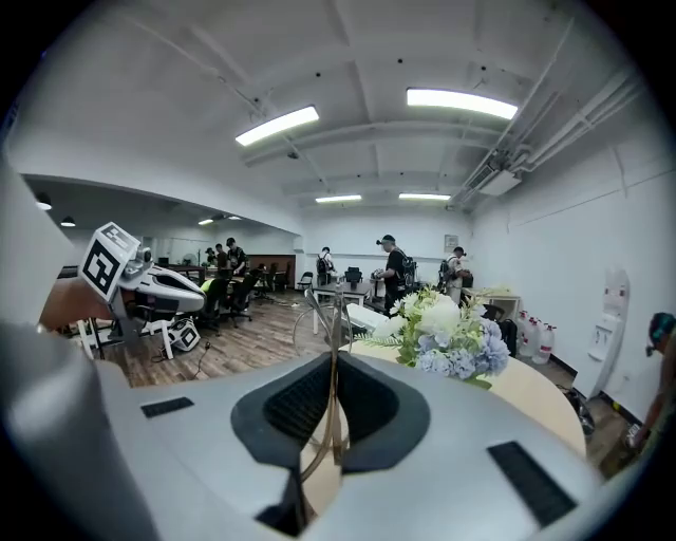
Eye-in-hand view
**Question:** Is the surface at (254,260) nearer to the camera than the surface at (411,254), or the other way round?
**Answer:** the surface at (411,254)

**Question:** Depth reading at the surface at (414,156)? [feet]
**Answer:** 8.5ft

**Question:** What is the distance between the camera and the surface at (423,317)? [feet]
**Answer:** 0.7ft

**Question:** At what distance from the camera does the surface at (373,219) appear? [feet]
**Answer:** 15.1ft

